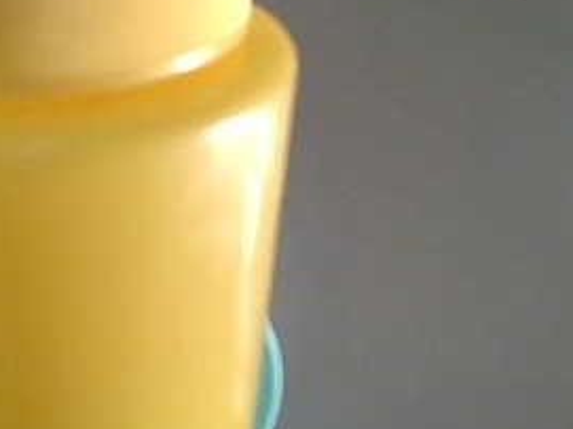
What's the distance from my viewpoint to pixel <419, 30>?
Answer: 27.8 centimetres
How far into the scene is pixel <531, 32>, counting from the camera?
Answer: 28.9 centimetres
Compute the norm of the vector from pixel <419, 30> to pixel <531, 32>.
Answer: 4.0 centimetres
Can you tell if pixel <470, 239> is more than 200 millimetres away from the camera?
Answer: yes
